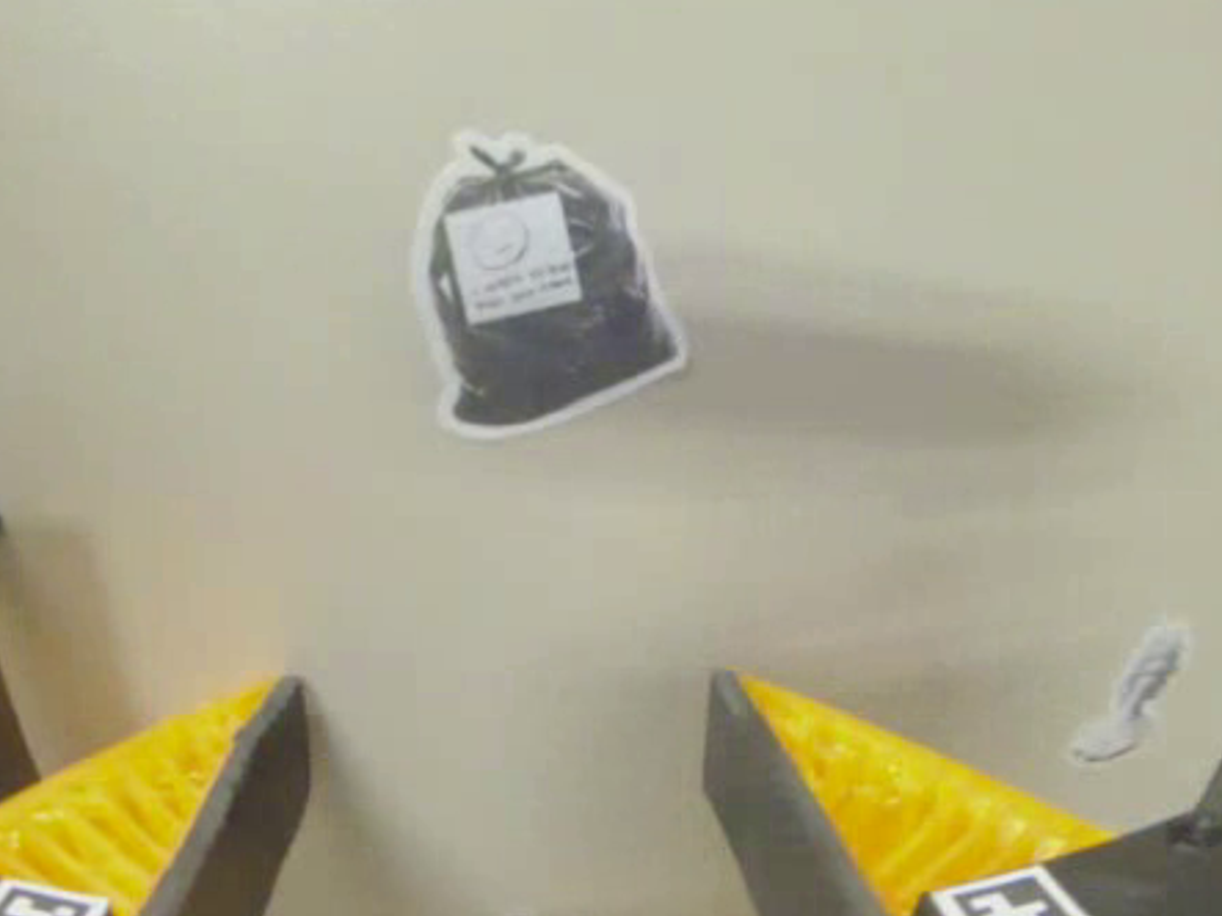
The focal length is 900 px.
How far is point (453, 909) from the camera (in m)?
0.141
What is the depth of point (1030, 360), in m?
0.139
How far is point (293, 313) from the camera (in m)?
0.129
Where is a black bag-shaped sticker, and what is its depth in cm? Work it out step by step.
Position in the image: (561, 340)
Edge pixels: (422, 294), (645, 258)
Size in pixels = sqrt((645 - 422)^2 + (294 - 258)^2) = 226 px
True size: about 3.3 cm
Depth = focal length * true size / size in pixels = 900 * 3.3 / 226 = 13.1 cm
